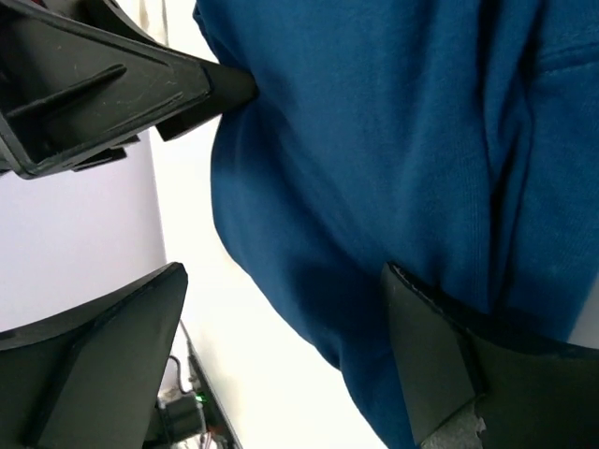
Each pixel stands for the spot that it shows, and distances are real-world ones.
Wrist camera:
[INFO] straight-line distance the point at (111, 72) to the point at (301, 256): 4.4 in
[INFO] the point at (404, 50) depth (from camera): 4.1 in
[INFO] the point at (301, 256)/the point at (27, 390) farther from lens: the point at (301, 256)
